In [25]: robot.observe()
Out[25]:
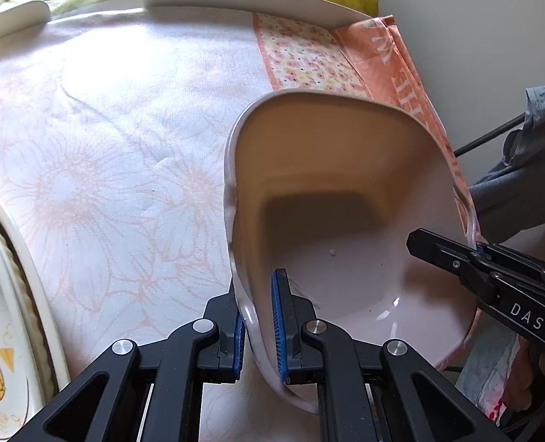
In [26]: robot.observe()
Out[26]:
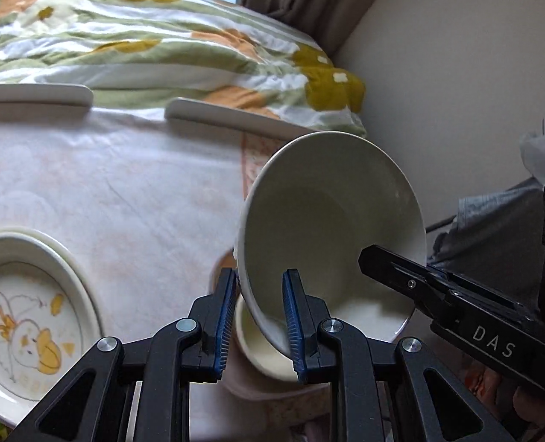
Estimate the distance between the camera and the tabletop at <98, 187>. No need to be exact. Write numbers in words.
Twenty-four centimetres

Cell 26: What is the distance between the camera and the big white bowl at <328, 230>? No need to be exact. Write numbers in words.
Seventeen centimetres

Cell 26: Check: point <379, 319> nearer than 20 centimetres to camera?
Yep

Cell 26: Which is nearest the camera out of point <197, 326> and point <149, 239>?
Point <197, 326>

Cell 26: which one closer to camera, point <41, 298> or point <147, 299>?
Point <41, 298>

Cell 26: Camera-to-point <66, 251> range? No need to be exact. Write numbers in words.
Eighteen centimetres

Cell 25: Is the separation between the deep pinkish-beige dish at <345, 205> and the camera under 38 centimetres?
Yep

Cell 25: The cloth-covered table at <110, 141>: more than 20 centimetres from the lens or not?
Nope

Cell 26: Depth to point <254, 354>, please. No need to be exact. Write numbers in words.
Twenty centimetres

